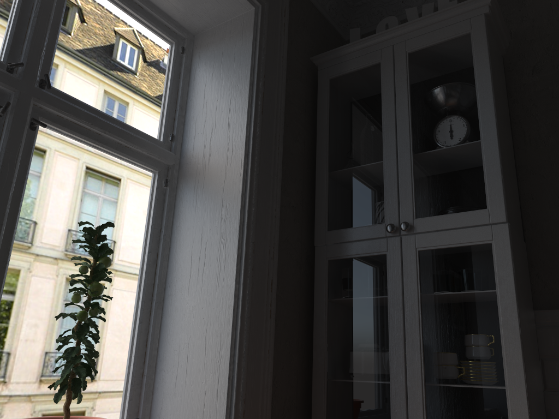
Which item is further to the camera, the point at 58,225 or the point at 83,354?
the point at 58,225

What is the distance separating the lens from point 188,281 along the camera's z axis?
1.87 metres

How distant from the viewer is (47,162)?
212 inches

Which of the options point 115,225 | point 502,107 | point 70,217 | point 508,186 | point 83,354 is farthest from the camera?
point 115,225

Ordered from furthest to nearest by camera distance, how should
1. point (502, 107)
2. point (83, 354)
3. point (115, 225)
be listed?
1. point (115, 225)
2. point (502, 107)
3. point (83, 354)

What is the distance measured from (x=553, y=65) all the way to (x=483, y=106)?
1.90 ft

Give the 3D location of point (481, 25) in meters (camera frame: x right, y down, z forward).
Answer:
(0.74, -0.75, 1.98)

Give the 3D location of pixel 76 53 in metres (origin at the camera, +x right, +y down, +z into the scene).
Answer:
(-2.73, -1.91, 5.90)

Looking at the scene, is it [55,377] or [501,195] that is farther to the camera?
[55,377]

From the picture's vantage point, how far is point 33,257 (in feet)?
16.7

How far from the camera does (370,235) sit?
6.54 feet

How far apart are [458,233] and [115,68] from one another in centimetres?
581

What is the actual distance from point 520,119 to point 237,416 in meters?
1.74

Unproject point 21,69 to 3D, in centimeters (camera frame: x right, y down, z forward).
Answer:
(-91, -46, 158)

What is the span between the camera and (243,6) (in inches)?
83.0

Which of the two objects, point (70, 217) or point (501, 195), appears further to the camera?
point (70, 217)

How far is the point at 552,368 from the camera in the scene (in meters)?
1.82

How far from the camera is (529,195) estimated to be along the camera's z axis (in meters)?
2.08

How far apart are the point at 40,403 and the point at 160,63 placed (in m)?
4.68

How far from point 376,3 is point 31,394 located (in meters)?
4.87

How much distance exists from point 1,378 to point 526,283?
4.89m

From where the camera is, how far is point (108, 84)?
6.23 metres

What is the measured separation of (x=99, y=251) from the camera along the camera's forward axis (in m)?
1.59
